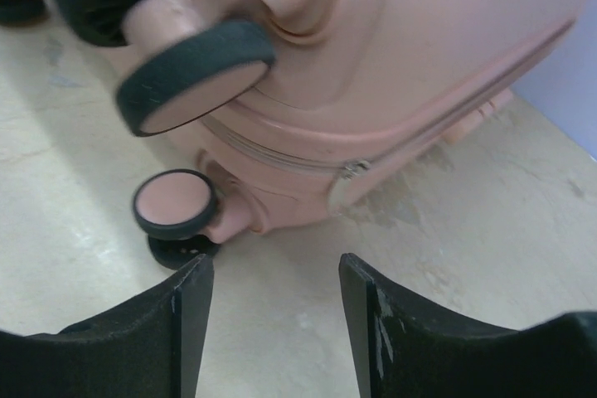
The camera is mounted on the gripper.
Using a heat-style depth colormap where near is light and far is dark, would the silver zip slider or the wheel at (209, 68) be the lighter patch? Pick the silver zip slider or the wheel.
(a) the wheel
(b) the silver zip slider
a
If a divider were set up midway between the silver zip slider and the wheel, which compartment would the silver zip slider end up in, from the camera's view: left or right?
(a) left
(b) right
b
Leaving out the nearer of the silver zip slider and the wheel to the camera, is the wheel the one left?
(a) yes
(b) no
b
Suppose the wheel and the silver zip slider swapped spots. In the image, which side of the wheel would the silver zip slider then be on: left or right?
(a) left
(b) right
a
